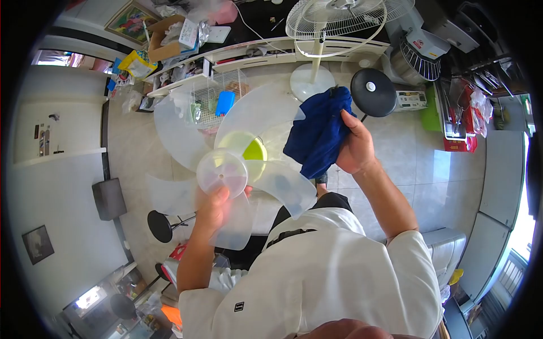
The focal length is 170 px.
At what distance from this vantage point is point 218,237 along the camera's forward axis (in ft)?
1.139

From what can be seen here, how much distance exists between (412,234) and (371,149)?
0.211 metres

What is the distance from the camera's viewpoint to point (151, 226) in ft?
3.869

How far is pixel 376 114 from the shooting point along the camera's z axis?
0.808 m

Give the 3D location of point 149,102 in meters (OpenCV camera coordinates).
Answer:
(-1.078, -0.640, 1.128)

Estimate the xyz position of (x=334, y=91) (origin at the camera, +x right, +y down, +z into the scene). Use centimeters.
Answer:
(11.0, -15.2, 27.3)

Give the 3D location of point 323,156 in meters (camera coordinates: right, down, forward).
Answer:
(0.091, -0.036, 0.309)

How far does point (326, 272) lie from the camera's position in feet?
0.747

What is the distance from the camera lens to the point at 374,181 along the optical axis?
309 millimetres

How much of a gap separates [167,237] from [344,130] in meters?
1.445

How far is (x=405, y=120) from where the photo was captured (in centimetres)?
119.7

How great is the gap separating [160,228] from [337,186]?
148.1 cm

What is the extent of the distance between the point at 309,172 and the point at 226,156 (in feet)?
0.558

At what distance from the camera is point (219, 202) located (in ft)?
0.918

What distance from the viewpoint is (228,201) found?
13.44 inches

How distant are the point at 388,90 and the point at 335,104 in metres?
0.884

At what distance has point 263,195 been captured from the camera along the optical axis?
1.525 m

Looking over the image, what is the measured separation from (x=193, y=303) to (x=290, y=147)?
0.403 meters
